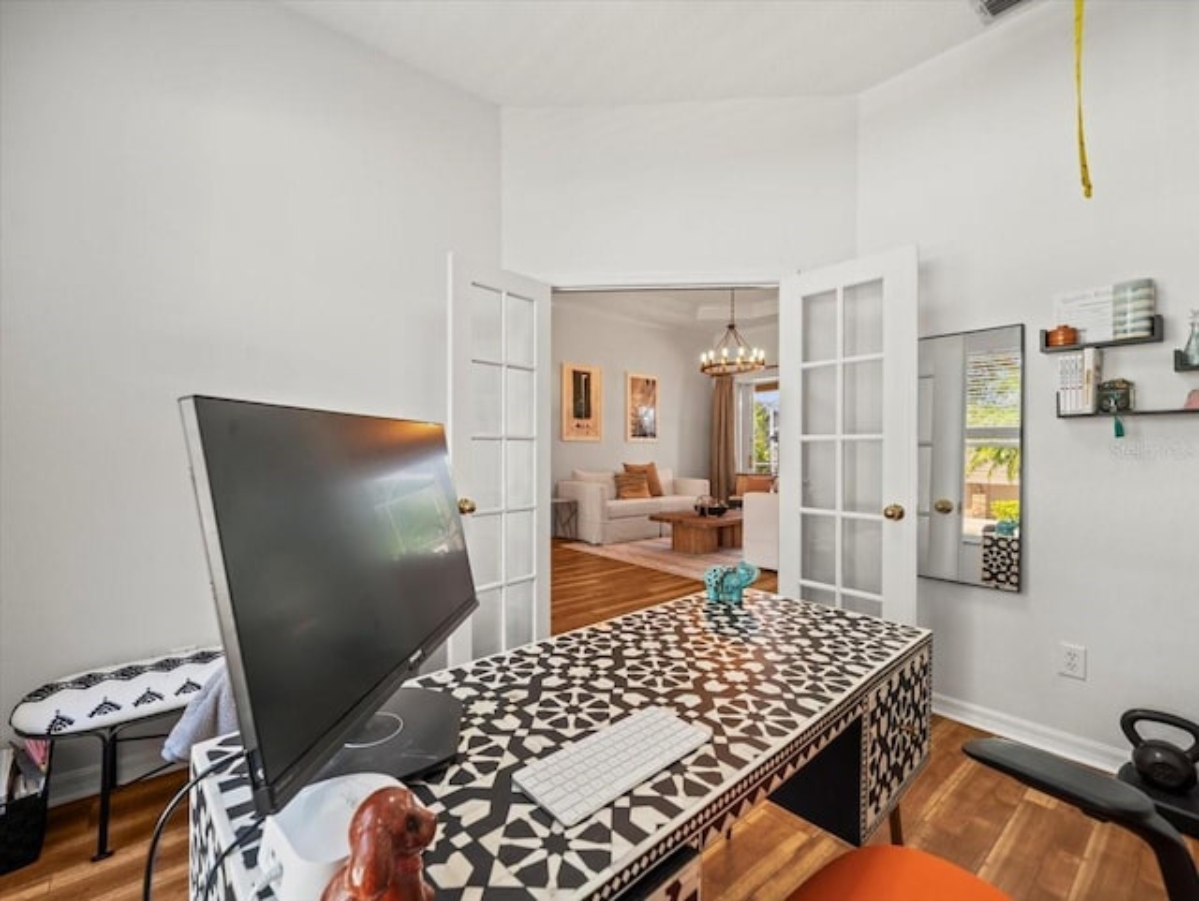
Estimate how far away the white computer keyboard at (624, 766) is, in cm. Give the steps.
Edge pixels: (536, 804), (683, 718)
Actual size ≈ 24.3 cm
Size in pixels = sqrt((683 - 536)^2 + (804 - 718)^2) = 170 px
Focal length ≈ 570 px
Depth = focal length * actual size / size in pixels = 570 * 24.3 / 170 = 81.5 cm
